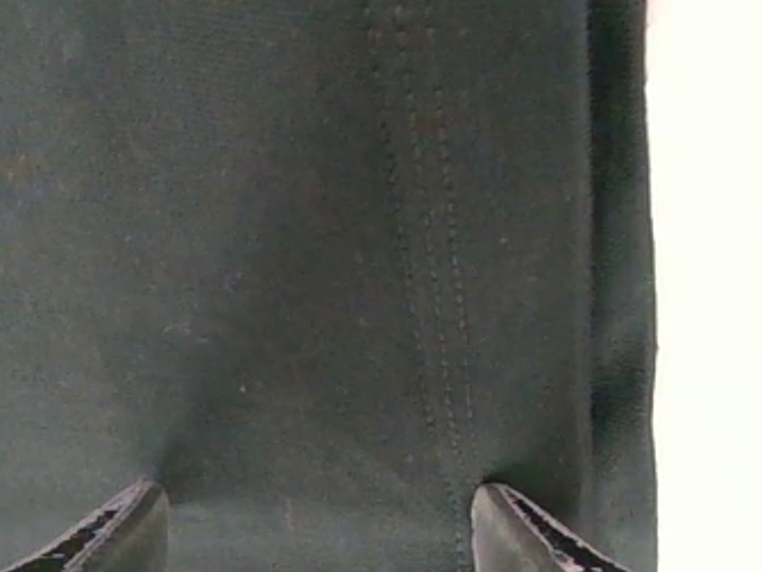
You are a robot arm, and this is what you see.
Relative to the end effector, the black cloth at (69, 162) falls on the left.
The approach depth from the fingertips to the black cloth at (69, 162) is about 0.019 meters.
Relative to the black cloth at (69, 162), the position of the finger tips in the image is lower.
